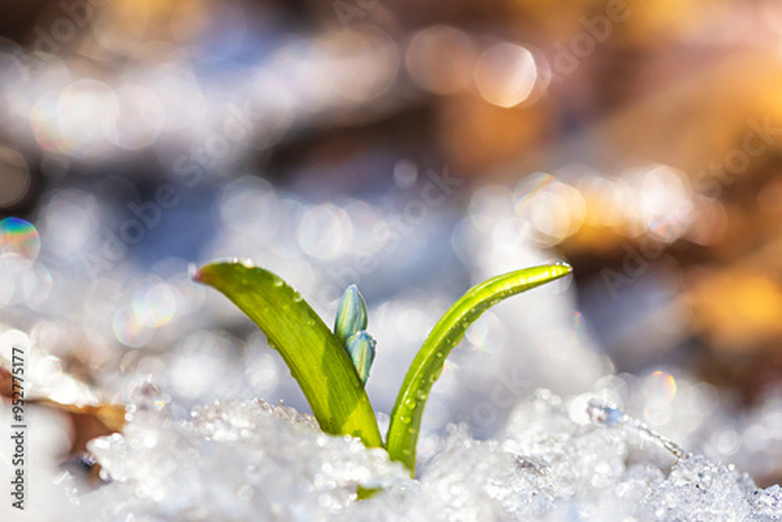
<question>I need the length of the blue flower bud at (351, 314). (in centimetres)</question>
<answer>Somewhere around 1.0 centimetres.</answer>
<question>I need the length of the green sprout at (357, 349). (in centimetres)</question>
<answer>Somewhere around 6.1 centimetres.</answer>
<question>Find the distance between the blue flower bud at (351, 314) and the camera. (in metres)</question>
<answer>Depth: 0.193 metres.</answer>
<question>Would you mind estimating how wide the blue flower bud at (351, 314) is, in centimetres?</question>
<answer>Around 0.5 centimetres, I'd say.</answer>
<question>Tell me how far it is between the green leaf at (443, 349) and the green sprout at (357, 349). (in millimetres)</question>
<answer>I get 14 millimetres.</answer>
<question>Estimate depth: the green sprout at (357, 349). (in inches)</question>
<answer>Its depth is about 7.6 inches.</answer>
